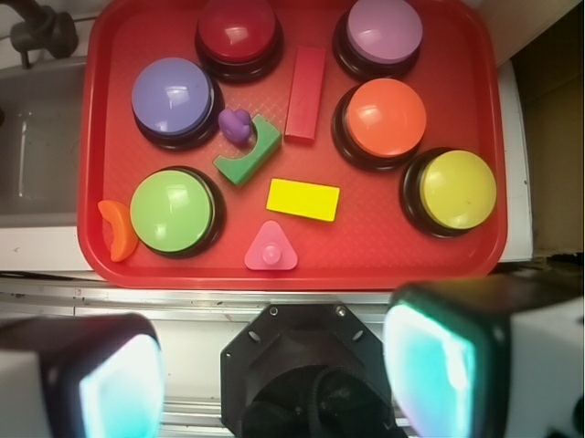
The red bar is how far from the camera?
Options: 0.28m | 0.19m | 0.60m | 0.41m
-> 0.28m
Can I get the width of the red bar?
Options: 0.03m | 0.01m
-> 0.03m
How much length does the red bar have?
Options: 0.19m | 0.09m | 0.39m
-> 0.09m
